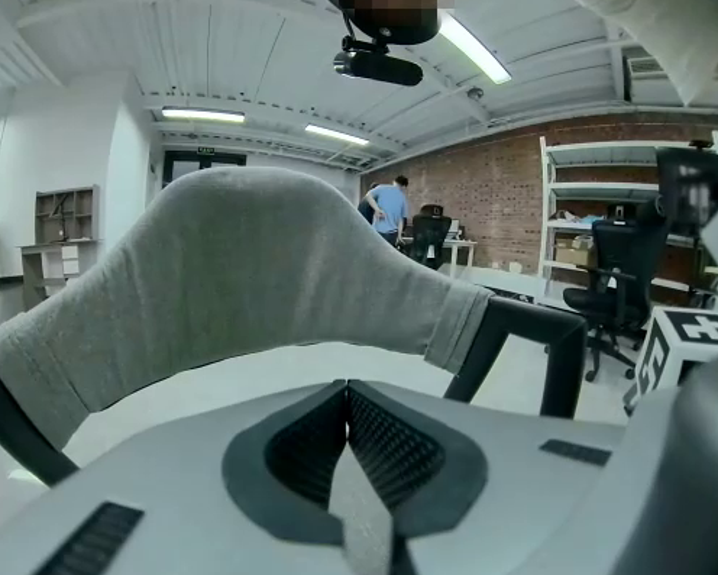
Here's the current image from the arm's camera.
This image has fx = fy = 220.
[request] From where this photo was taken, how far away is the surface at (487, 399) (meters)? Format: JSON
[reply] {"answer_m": 0.960}
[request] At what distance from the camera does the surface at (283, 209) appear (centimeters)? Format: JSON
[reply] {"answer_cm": 28.6}
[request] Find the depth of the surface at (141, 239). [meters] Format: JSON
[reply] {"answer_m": 0.174}
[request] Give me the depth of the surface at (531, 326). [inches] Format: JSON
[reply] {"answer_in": 8.0}
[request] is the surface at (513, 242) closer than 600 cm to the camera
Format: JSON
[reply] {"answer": true}
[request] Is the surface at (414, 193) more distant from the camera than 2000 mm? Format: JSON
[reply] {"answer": true}
